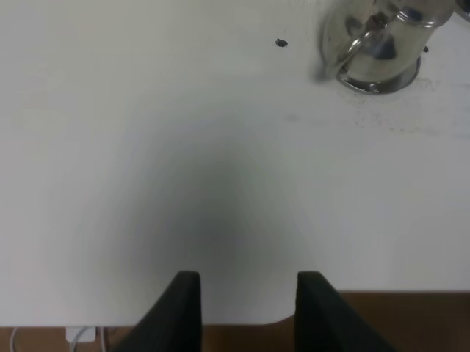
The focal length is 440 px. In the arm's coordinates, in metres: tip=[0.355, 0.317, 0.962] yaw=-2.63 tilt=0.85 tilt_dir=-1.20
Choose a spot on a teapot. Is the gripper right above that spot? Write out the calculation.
Teapot: at (382, 40)
Going straight down, the gripper lands at: (195, 348)
Gap right in the picture ≈ 0.130 m
Gap up in the picture ≈ 0.218 m
Picture right, in the arm's axes = (cos(yaw), sin(yaw)) = (cos(-2.63), sin(-2.63)) = (-0.872, -0.490)
Picture up, in the arm's axes = (-sin(yaw), cos(yaw)) = (0.490, -0.872)
Move = gap right × picture right + gap up × picture up = 0.130 × (-0.872, -0.490) + 0.218 × (0.490, -0.872) = (-0.007, -0.254) m
Target = tip + move = (0.355, 0.317) + (-0.007, -0.254) = (0.348, 0.063) m
Distance to move = √((-0.007)² + (-0.254)²) = 0.254 m
Lined up (within 0.02 m)? 0.254 ≥ 0.02, so no
